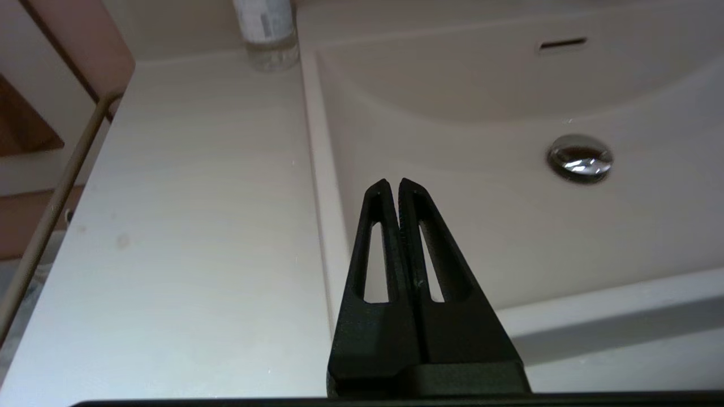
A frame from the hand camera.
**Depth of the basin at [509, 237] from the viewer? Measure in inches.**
13.8 in

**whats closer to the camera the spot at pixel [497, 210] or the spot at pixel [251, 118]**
the spot at pixel [497, 210]

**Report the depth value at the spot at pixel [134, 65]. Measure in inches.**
21.1 in

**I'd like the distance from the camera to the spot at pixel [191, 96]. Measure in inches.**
18.8 in

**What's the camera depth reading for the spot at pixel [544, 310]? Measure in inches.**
8.3 in

